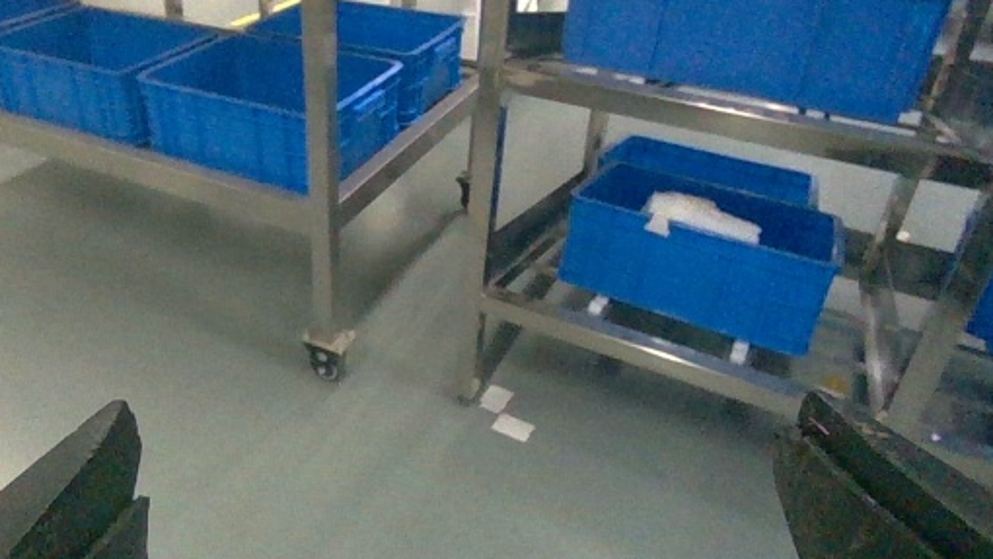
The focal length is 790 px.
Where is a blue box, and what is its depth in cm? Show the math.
Position in the image: (760, 293)
Edges: (571, 216), (828, 289)
Apparent span = √((828 - 571)² + (289 - 216)²) = 267 px
Physical span ≈ 41.0 cm
Depth = focal length × physical span / apparent span = 790 × 41.0 / 267 = 121.3 cm
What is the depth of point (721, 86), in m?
1.079
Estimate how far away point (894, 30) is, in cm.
95.9
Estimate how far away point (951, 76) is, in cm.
145.9
